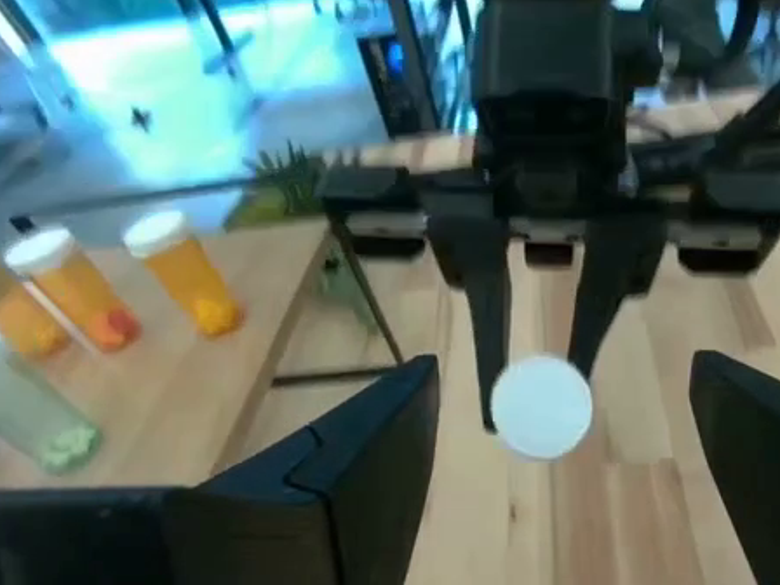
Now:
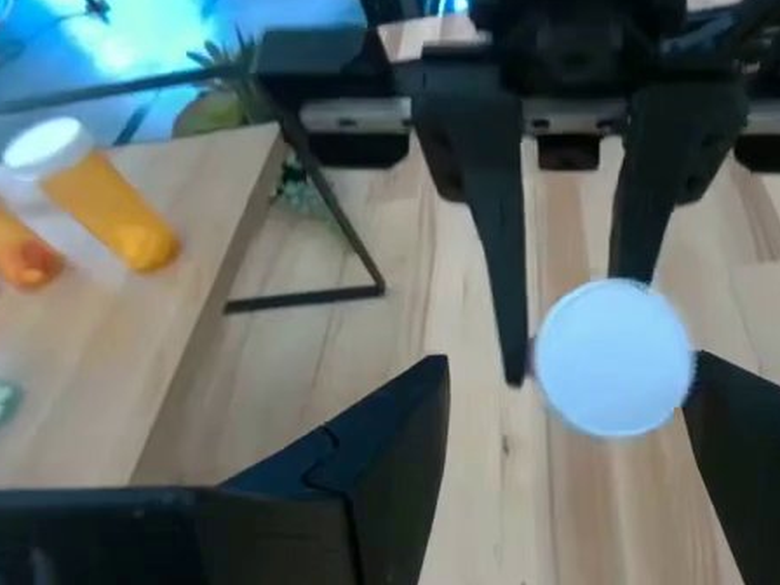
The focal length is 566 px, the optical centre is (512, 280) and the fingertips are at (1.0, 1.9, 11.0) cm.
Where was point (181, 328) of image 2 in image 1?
[241, 385]
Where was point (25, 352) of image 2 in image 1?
[106, 402]
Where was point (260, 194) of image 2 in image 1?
[311, 274]
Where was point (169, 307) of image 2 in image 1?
[231, 367]
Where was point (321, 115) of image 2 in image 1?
[362, 224]
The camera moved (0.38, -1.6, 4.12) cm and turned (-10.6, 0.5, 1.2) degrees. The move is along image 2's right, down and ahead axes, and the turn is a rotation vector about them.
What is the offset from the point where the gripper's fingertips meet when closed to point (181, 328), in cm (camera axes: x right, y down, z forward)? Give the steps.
Match in image 1: (241, 385)
Lens distortion: small
Corrected for the turn = (241, 385) rotated by (10.6, -0.5, -1.2) degrees = (241, 285)
Disparity in x = 241 − 181 = 60 px
Pixels from centre = 241 − 512 = -271 px
Depth = (focal length × move right − pixels from centre × move ahead) ÷ disparity = (566 × 0.38 − (-271) × 4.12) ÷ 60 = (215.08 − (-1116.52)) ÷ 60 = 1331.6 ÷ 60 = 22.2 cm
Right of the camera ≈ -13.1 cm
Down from the camera ≈ 1.9 cm
From the fingertips = (right, down, depth) − fingertips = (-13.1, 1.9, 22.2) − (1.0, 1.9, 11.0) = (-14.1, 0.0, 11.2) cm
Between the fingers? no
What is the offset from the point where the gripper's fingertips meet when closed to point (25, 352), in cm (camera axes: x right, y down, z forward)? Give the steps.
Match in image 1: (106, 402)
Lens distortion: small
Corrected for the turn = (106, 402) rotated by (10.6, -0.5, -1.2) degrees = (110, 304)
Disparity in x = 110 − 25 = 85 px
Pixels from centre = 110 − 512 = -402 px
Depth = (focal length × move right − pixels from centre × move ahead) ÷ disparity = (566 × 0.38 − (-402) × 4.12) ÷ 85 = (215.08 − (-1656.24)) ÷ 85 = 1871.32 ÷ 85 = 22.0 cm
Right of the camera ≈ -19.2 cm
Down from the camera ≈ 2.8 cm
From the fingertips = (right, down, depth) − fingertips = (-19.2, 2.8, 22.0) − (1.0, 1.9, 11.0) = (-20.2, 0.9, 11.0) cm
Between the fingers? no
